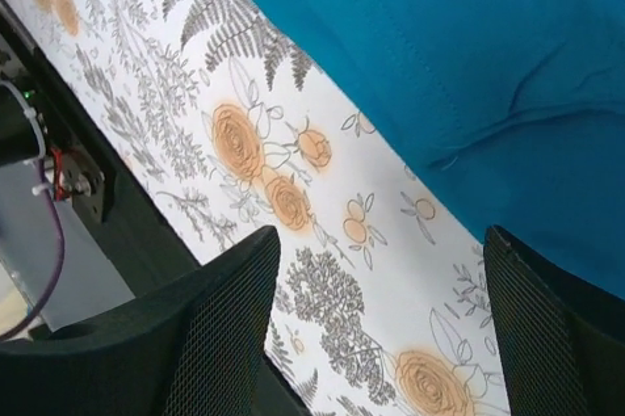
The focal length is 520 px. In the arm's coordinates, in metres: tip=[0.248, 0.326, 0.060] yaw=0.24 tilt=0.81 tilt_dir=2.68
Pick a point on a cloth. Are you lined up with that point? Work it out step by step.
Cloth: pixel (566, 30)
Where the gripper would land if it went straight down: (441, 200)
Error right in the picture: about 0.036 m
Error up in the picture: about 0.058 m
Picture right, in the arm's axes = (cos(yaw), sin(yaw)) = (cos(0.24), sin(0.24)) = (0.971, 0.238)
Picture up, in the arm's axes = (-sin(yaw), cos(yaw)) = (-0.238, 0.971)
Move = error right * picture right + error up * picture up = 0.036 * (0.971, 0.238) + 0.058 * (-0.238, 0.971) = (0.021, 0.065) m
New position = tip + move = (0.248, 0.326) + (0.021, 0.065) = (0.269, 0.391) m
Length of the move = sqrt(0.021^2 + 0.065^2) = 0.068 m
Lined up (within 0.02 m)? 0.068 >= 0.02, so no
